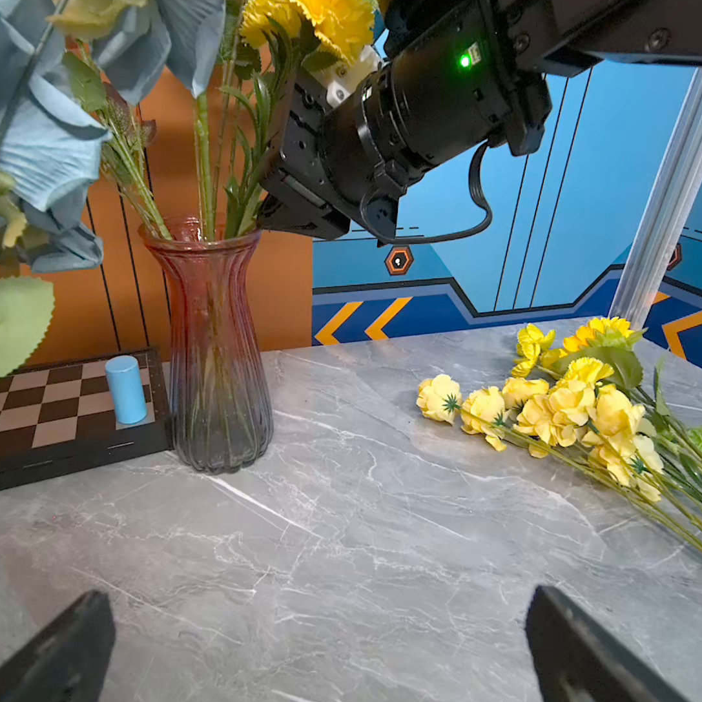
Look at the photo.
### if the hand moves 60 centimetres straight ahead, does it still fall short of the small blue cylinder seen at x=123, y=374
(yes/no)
No

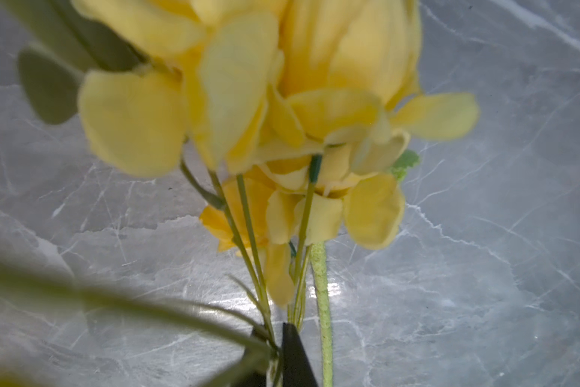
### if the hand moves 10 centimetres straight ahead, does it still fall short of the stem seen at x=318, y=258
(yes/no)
No

